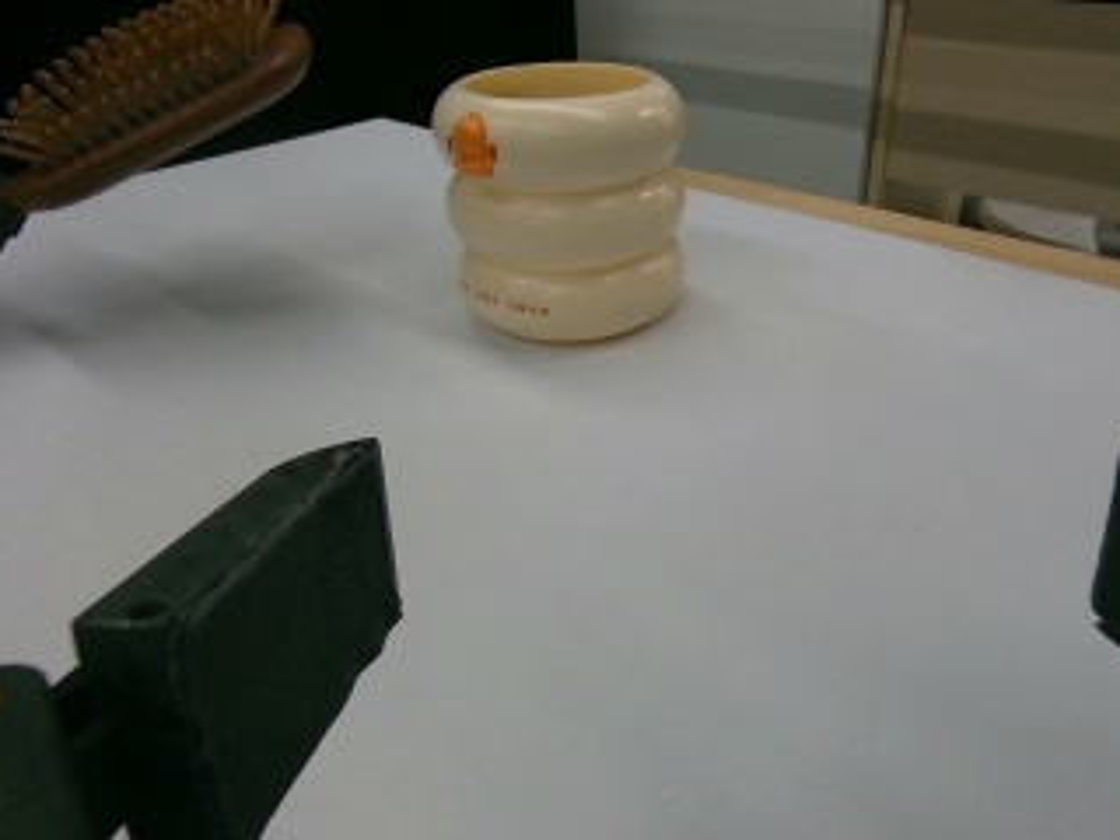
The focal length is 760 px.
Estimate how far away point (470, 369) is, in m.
0.313
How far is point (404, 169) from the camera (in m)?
0.549
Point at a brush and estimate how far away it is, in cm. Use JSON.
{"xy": [176, 71], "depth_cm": 30.1}
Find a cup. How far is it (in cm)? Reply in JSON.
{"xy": [558, 131], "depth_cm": 27.6}
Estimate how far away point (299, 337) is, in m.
0.337
